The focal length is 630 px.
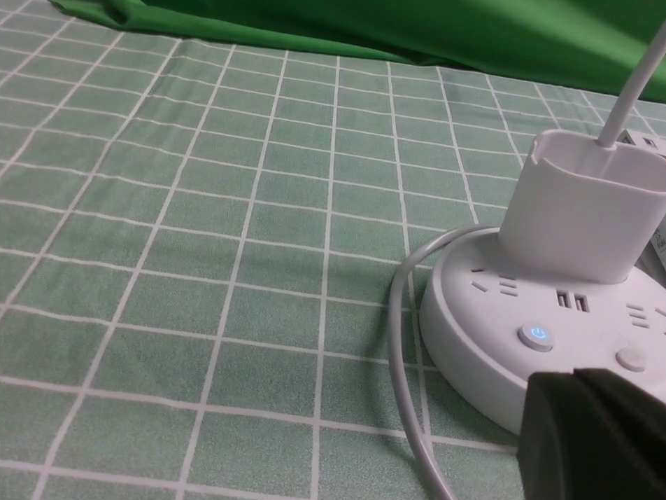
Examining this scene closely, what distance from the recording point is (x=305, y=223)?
38.3 centimetres

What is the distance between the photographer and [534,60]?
0.621m

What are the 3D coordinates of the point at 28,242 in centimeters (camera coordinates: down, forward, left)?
(-0.4, 33.1, 15.9)

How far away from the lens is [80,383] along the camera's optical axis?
26.5cm

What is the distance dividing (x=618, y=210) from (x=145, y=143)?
29.6cm

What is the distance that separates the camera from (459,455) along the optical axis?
264 mm

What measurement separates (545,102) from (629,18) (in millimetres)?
108

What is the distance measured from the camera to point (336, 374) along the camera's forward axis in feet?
0.950

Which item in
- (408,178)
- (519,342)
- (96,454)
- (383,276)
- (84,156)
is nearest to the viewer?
(96,454)

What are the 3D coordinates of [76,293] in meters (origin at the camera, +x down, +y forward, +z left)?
(0.021, 0.307, 0.124)

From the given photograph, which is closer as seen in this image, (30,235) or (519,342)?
(519,342)

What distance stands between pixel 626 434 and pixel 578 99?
1.891ft

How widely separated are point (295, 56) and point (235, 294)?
33.9 centimetres

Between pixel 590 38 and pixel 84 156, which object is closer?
pixel 84 156

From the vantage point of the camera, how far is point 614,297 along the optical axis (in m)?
0.315

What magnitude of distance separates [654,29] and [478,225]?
344 millimetres

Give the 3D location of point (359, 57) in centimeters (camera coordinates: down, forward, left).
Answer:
(-18.6, 61.4, -2.5)

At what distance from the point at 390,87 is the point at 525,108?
4.86 inches

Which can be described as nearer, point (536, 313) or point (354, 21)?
point (536, 313)

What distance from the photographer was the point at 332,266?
35.3 centimetres

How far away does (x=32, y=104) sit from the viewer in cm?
44.8

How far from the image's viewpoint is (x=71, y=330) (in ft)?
0.945

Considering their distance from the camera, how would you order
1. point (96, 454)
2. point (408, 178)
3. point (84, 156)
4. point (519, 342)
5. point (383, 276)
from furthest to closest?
1. point (408, 178)
2. point (84, 156)
3. point (383, 276)
4. point (519, 342)
5. point (96, 454)
